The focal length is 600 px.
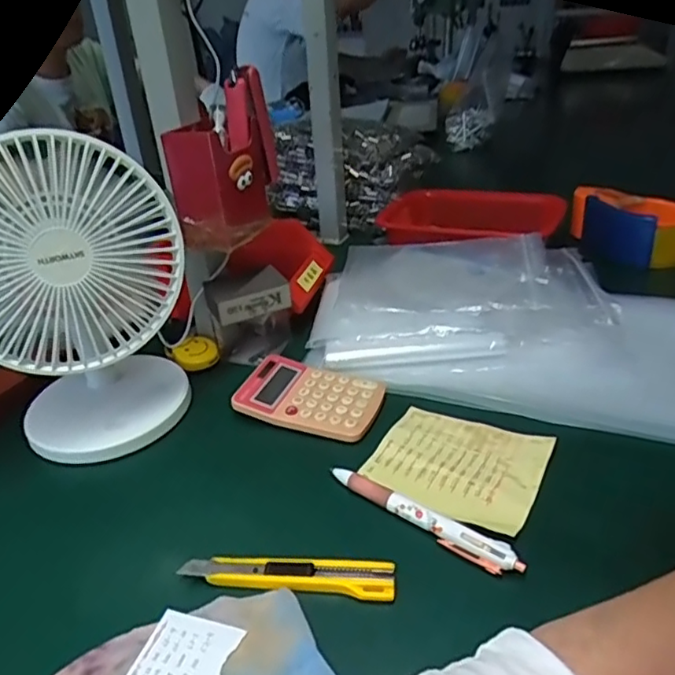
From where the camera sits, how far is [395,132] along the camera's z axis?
32.41 inches

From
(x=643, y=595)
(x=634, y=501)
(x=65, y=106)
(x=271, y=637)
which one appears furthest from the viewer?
(x=65, y=106)

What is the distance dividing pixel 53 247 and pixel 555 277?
451mm

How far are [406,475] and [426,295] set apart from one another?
19.1cm

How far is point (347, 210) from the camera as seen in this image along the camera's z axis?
0.847 meters

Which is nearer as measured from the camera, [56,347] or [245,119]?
[56,347]

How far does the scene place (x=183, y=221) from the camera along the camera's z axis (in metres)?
0.501

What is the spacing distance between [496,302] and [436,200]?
31.1 cm

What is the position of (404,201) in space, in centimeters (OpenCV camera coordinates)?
(9.1, -18.5, 81.1)

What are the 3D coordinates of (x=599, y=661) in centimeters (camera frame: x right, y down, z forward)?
(10.4, 12.9, 23.8)

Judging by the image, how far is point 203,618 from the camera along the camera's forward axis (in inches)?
13.42

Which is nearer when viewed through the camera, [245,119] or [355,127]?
[245,119]

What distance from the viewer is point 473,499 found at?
40.6 cm

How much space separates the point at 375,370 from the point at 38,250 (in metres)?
0.285

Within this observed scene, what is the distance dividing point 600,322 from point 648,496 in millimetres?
174

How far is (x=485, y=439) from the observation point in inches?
17.83

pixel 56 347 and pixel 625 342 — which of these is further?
pixel 625 342

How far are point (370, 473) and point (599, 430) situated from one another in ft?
0.582

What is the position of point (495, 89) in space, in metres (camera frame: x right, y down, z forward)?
(0.386, -0.607, 1.460)

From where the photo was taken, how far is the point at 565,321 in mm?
531

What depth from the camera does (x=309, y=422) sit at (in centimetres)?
47.5

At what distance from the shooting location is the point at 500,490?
16.21 inches

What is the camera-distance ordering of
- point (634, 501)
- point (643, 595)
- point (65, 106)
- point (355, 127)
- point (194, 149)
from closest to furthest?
point (643, 595) < point (634, 501) < point (194, 149) < point (355, 127) < point (65, 106)
